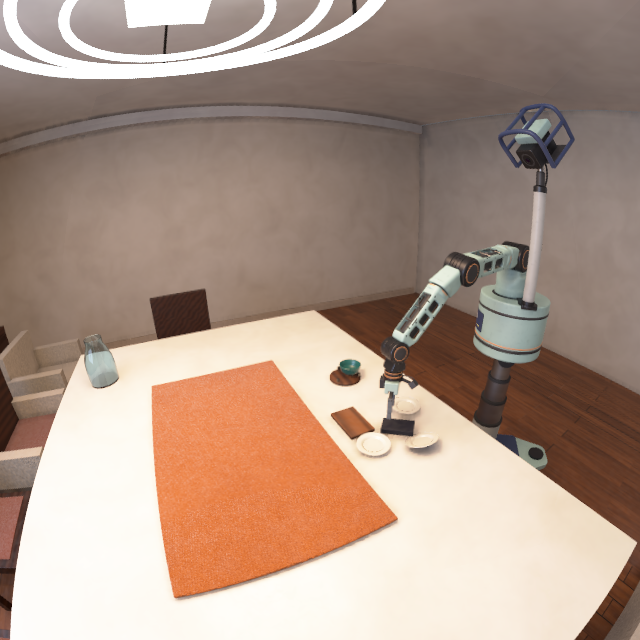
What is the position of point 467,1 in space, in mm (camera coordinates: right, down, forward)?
(760, -1641, 1009)

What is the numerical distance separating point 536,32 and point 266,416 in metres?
2.542

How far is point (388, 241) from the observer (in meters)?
4.725

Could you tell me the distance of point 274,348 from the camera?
180.1 cm

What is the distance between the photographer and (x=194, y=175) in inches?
129.61

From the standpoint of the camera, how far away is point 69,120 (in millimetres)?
2279

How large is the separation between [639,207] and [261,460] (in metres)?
3.610

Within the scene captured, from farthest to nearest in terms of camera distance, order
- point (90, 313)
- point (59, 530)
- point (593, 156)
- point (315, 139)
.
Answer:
1. point (315, 139)
2. point (90, 313)
3. point (593, 156)
4. point (59, 530)

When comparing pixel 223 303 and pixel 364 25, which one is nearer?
pixel 364 25

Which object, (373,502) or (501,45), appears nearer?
(373,502)

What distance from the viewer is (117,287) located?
10.823 ft

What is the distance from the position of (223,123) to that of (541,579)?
429.4cm

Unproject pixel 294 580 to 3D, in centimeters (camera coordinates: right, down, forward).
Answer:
(-6.1, 62.2, 61.7)

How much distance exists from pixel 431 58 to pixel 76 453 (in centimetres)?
318.4

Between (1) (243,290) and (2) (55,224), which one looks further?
(1) (243,290)

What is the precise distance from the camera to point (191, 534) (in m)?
0.712

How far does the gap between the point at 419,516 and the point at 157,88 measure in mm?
3417

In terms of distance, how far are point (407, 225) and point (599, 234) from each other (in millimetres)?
2861

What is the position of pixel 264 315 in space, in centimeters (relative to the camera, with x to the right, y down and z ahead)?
(-71.7, -5.8, 423.0)

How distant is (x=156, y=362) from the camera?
5.408ft

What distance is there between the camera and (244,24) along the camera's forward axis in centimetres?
137.3

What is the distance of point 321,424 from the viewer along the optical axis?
47.07 inches

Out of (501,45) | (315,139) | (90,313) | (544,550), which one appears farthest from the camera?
(315,139)
